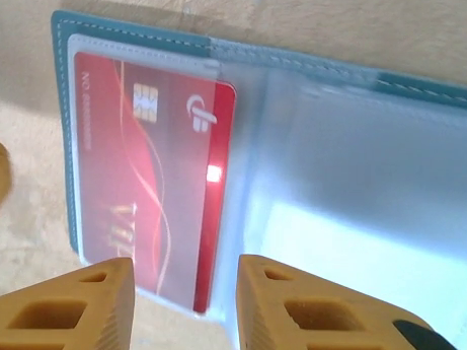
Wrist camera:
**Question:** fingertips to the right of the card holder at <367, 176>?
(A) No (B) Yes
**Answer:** A

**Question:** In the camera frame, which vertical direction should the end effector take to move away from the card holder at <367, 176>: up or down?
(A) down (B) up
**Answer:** A

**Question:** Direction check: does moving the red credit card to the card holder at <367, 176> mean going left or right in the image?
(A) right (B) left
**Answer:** A

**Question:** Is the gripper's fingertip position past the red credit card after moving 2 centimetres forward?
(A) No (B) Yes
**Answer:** A

